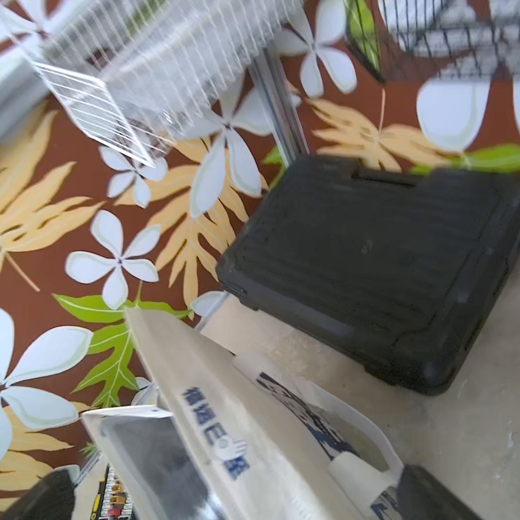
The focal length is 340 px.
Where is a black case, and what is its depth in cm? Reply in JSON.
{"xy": [373, 256], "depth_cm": 43.3}
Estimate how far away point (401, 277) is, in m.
0.400
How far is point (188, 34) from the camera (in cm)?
30.9
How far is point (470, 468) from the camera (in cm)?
34.3
